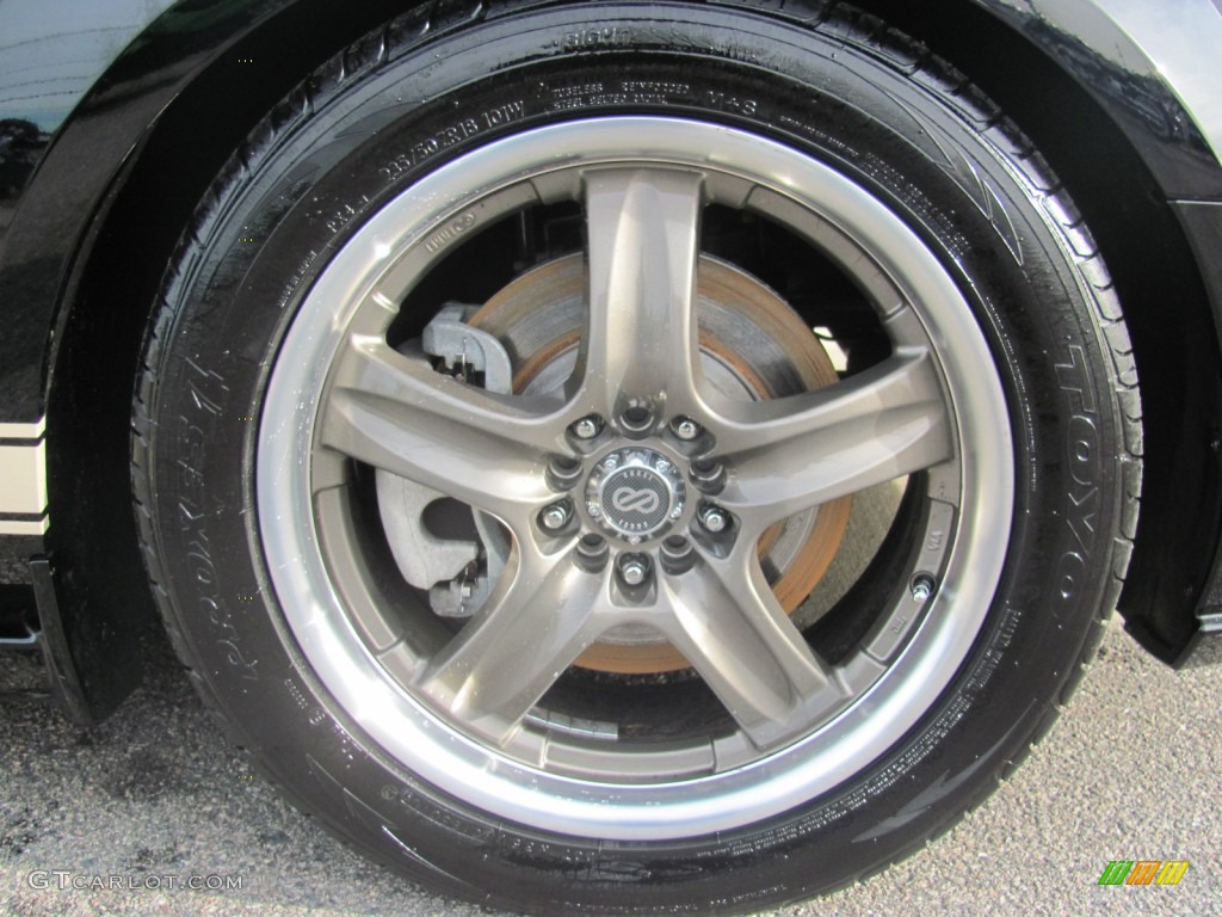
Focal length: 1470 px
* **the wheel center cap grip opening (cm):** 6.5
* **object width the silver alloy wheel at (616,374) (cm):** 49.0
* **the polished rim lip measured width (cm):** 48.6
